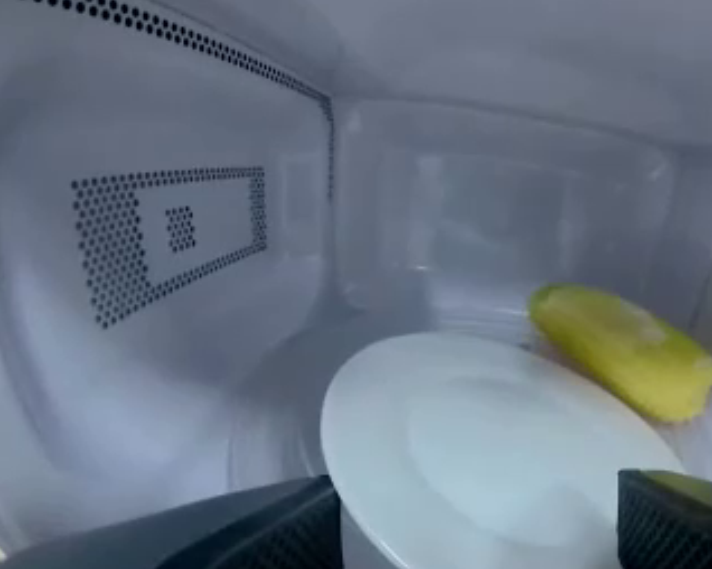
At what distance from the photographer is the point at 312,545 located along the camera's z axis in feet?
0.22

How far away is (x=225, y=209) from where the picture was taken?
19.6 cm

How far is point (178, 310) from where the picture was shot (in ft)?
0.56

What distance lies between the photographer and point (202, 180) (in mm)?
176

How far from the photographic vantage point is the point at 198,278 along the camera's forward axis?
0.18 metres

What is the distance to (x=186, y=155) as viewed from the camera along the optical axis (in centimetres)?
16.2

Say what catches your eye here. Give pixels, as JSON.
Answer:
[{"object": "microwave", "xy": [97, 52]}]

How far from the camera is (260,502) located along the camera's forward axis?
0.07m
